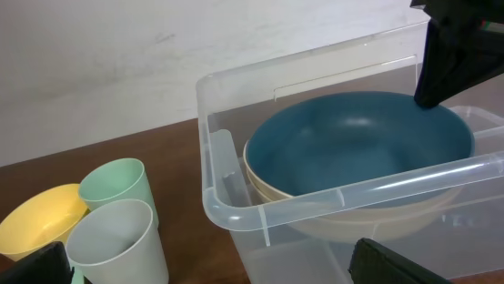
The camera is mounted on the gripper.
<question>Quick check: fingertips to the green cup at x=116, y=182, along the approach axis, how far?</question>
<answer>approximately 238mm</answer>
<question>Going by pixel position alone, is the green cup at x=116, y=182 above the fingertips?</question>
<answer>yes</answer>
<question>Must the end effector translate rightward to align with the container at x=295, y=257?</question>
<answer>yes</answer>
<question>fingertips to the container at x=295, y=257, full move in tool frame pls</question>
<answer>right by 55mm, down by 79mm, forward by 76mm</answer>
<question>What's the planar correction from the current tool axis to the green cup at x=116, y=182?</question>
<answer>left by 119mm, down by 121mm</answer>
